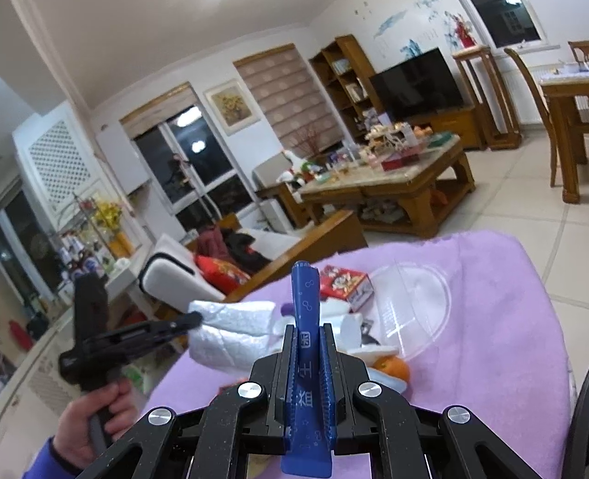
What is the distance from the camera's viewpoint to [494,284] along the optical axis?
28.3 centimetres

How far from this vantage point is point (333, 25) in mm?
3676

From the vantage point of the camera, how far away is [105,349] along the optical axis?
8.11 inches

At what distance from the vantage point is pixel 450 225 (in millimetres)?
1827

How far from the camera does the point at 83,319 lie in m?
0.234

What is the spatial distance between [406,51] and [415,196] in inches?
111.71

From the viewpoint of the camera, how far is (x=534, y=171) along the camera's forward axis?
5.801 feet

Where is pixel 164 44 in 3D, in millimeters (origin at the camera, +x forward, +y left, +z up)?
(2675, 1601, 2454)

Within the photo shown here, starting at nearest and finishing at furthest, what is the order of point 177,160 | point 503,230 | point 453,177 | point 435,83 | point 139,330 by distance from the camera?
point 139,330 → point 503,230 → point 453,177 → point 435,83 → point 177,160

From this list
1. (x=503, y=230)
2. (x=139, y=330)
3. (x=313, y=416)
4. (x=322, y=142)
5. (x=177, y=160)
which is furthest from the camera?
(x=322, y=142)

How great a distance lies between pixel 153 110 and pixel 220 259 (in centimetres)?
302.0

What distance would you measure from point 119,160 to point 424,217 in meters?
3.190

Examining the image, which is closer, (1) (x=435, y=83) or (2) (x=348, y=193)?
(2) (x=348, y=193)

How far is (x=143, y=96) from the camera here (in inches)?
126.15

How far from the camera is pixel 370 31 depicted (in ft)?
10.832

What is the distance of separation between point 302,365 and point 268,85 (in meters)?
4.543

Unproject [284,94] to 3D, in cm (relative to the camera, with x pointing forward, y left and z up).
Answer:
(405.6, 17.0, 225.9)

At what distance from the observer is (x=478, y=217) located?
5.633 ft

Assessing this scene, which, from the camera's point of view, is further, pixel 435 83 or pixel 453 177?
pixel 435 83

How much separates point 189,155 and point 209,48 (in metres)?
1.730

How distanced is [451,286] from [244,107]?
4.107 m

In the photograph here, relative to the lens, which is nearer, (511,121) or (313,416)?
(313,416)

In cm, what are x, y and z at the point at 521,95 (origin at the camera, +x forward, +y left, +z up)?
(219.6, -254.0, 174.7)
